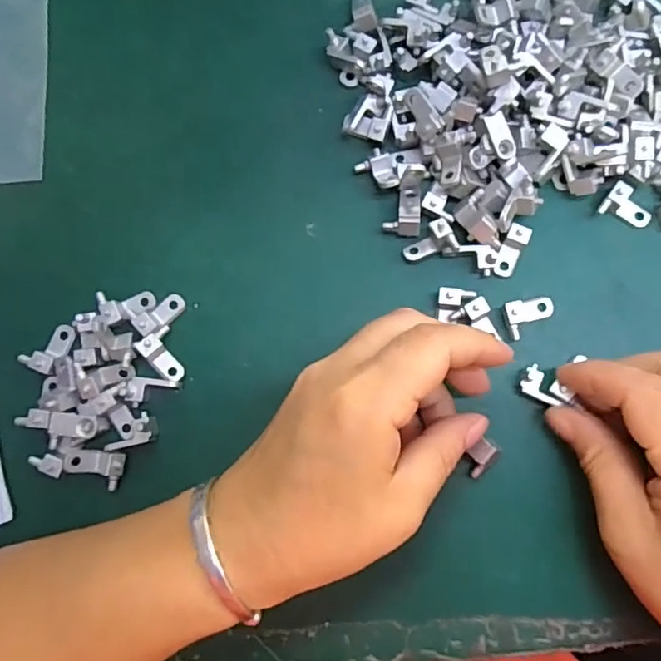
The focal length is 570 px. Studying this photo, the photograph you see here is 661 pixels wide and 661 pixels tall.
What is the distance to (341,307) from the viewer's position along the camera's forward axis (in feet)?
0.884

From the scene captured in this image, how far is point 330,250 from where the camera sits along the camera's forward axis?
0.271 m

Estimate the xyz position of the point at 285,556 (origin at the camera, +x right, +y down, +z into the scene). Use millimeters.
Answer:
(-14, 74, 188)

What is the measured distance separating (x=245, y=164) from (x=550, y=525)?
8.66 inches

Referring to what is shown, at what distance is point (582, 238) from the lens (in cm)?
26.2

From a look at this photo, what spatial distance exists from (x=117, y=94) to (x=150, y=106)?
1.8 cm

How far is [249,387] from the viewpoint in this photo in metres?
0.268

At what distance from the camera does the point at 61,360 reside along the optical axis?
0.268 m

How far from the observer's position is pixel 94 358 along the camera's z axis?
0.872ft

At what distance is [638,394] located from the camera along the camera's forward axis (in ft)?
0.658

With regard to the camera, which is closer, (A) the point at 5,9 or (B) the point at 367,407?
(B) the point at 367,407

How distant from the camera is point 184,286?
274mm

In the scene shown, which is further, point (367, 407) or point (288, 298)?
point (288, 298)

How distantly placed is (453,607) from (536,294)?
14.5 cm

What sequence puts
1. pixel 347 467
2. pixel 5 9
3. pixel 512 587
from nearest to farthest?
pixel 347 467 < pixel 512 587 < pixel 5 9

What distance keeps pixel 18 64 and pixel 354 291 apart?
0.204 metres

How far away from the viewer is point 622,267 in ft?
0.847

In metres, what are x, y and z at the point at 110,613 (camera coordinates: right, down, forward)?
(-0.074, 0.095, 0.195)

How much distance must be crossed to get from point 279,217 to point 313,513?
0.145m

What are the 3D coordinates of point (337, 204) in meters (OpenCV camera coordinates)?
(0.004, -0.061, 0.274)

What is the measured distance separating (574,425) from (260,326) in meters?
0.145

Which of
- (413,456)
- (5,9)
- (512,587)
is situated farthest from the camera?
(5,9)
